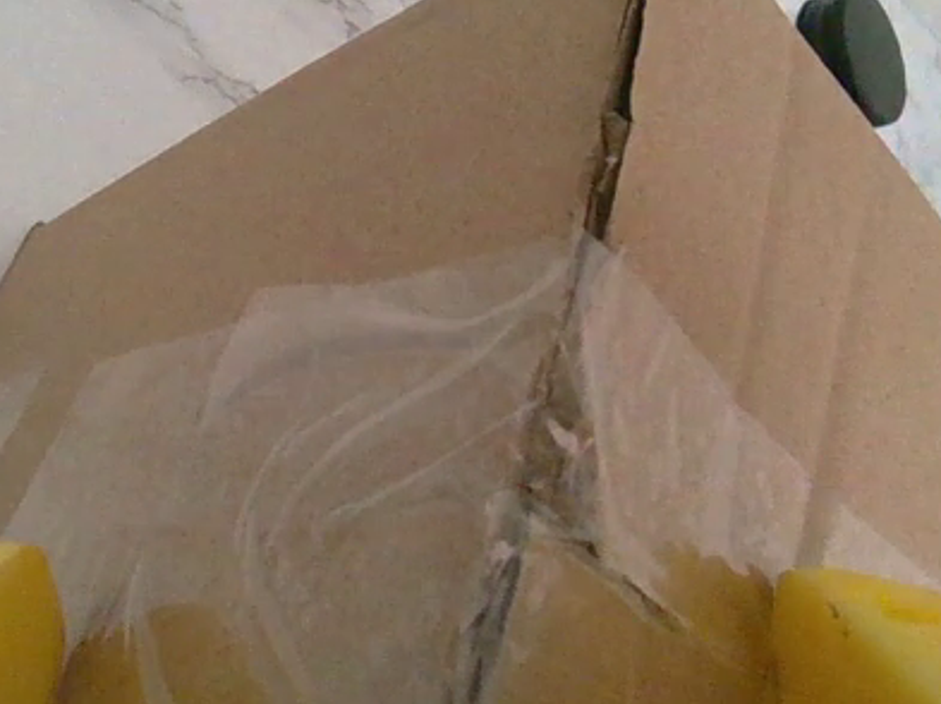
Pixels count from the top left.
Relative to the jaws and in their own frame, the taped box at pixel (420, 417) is 0 inches to the right, 1 inch up and 0 inches back.
